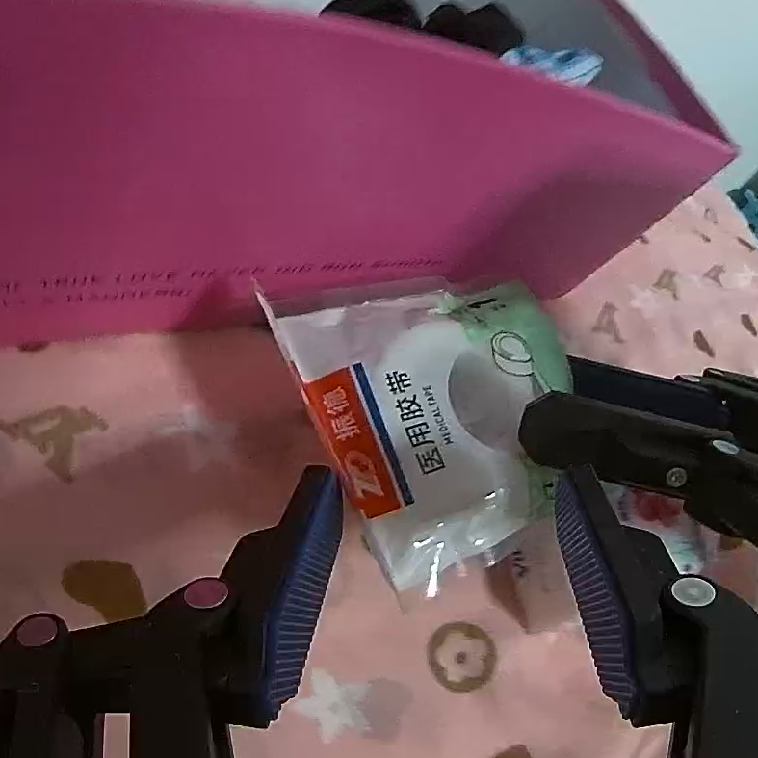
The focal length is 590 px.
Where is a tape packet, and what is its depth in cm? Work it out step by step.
Pixel: (431, 431)
Edge pixels: (398, 298), (511, 542)
Apparent span = sqrt((511 - 398)**2 + (542 - 298)**2) = 269 px
Real span ~ 6.8 cm
Distance from the camera = focal length * real span / apparent span = 590 * 6.8 / 269 = 14.9 cm
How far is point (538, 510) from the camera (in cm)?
14.4
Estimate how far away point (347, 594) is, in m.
0.14
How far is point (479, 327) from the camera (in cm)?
15.7
